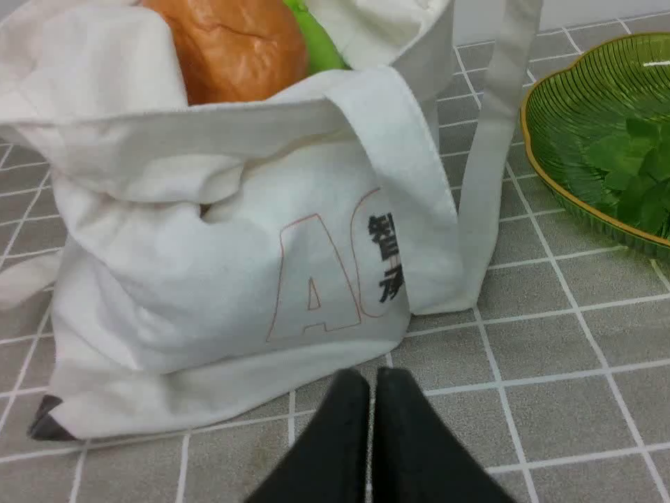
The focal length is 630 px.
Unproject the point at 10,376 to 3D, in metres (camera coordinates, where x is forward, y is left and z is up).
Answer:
(0.324, 0.163, -0.063)

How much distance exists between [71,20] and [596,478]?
271 millimetres

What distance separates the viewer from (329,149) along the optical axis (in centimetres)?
23.8

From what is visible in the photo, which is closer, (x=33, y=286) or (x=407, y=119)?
(x=407, y=119)

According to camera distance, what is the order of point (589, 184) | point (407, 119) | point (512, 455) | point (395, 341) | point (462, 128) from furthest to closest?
1. point (462, 128)
2. point (589, 184)
3. point (395, 341)
4. point (512, 455)
5. point (407, 119)

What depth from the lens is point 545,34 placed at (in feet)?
1.830

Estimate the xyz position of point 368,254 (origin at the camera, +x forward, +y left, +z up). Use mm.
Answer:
(253, -13, -1)

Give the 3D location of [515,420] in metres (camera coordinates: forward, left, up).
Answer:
(0.268, -0.077, -0.073)

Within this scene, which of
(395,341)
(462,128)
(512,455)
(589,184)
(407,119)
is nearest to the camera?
(407,119)

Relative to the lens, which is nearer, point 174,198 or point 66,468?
point 174,198

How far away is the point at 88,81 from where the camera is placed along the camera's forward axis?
23.3 centimetres

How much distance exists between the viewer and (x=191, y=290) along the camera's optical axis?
0.232m

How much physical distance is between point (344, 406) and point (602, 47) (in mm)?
415

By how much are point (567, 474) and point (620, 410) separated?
0.134ft

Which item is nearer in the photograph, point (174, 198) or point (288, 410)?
point (174, 198)

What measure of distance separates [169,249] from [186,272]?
0.010 metres

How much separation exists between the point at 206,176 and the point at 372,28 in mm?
148

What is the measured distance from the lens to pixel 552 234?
0.356m

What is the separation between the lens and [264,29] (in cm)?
26.4

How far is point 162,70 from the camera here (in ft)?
0.780

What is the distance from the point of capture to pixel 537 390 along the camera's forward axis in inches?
10.95

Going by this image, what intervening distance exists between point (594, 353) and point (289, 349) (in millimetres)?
142

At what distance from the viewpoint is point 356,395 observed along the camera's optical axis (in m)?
0.101
